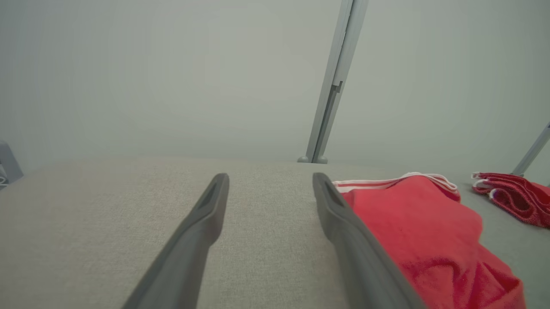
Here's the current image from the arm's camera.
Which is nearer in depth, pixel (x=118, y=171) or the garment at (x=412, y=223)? The garment at (x=412, y=223).
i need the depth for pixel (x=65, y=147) 62.2 centimeters.
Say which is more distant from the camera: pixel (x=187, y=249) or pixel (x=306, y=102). Pixel (x=306, y=102).
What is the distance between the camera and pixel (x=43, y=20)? 46.8 centimeters.
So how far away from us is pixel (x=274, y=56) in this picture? 59.4 centimeters.
